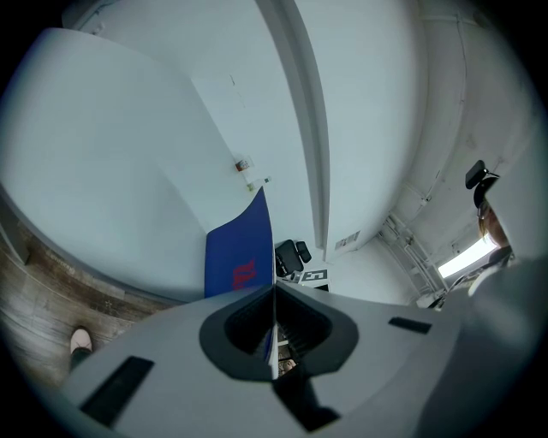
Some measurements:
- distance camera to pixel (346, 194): 4.6 feet
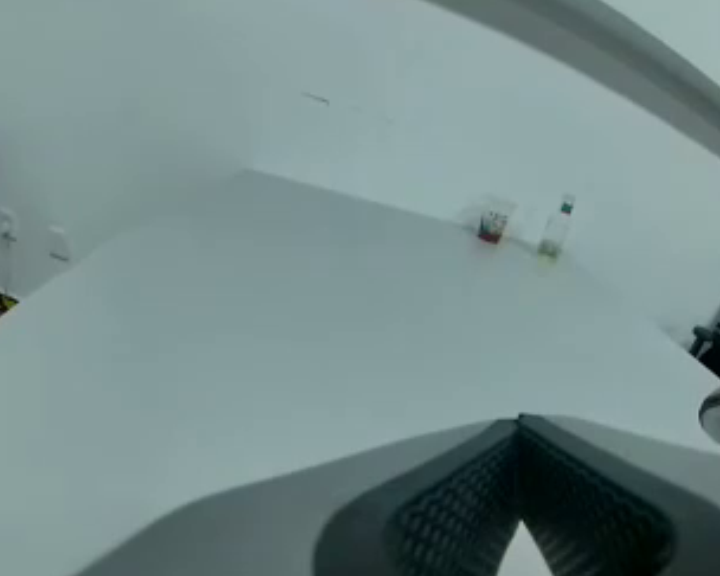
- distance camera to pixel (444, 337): 1.5 feet
